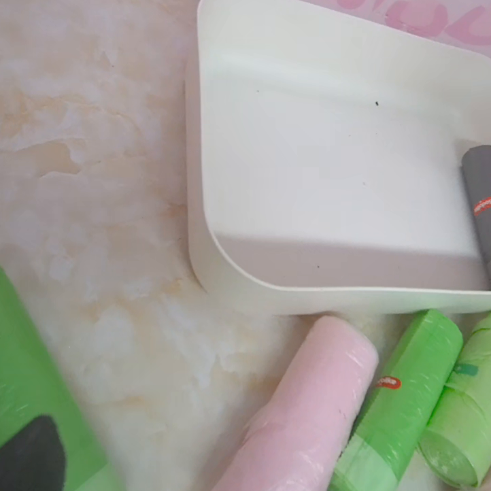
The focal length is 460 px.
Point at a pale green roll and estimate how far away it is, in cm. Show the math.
Position in the image: (376, 453)
Endpoints: (367, 403), (423, 430)
Span in pixels = sqrt((423 - 367)**2 + (430 - 403)**2) = 62 px
Real span ~ 4.0 cm
Depth = focal length * real span / span in pixels = 460 * 4.0 / 62 = 29.7 cm
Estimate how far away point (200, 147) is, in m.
0.300
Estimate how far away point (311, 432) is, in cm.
27.0
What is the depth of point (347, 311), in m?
0.342
